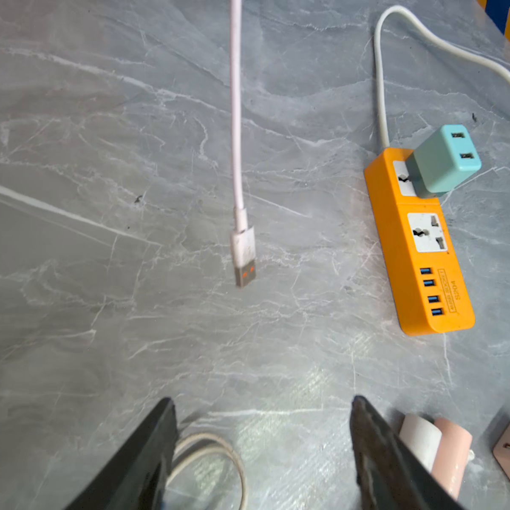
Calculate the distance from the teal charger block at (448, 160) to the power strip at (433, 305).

~107 millimeters

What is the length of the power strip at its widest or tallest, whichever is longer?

~156 millimeters

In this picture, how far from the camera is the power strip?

~227 millimeters

